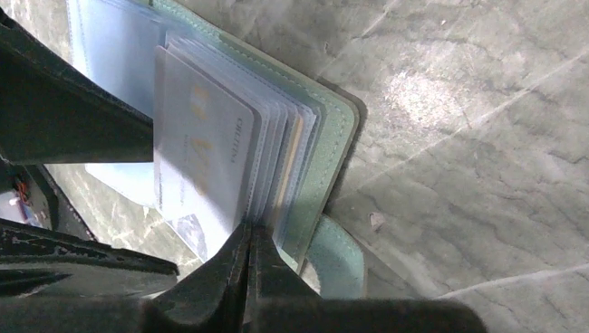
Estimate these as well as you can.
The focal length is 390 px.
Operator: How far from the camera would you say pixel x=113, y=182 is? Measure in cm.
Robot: about 24 centimetres
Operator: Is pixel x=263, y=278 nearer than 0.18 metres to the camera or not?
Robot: yes
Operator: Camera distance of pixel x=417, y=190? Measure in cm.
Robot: about 11 centimetres
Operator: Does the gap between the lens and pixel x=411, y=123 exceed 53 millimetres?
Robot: yes
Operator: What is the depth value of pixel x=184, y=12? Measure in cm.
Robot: about 15 centimetres
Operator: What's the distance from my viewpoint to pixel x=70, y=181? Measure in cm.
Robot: about 33 centimetres
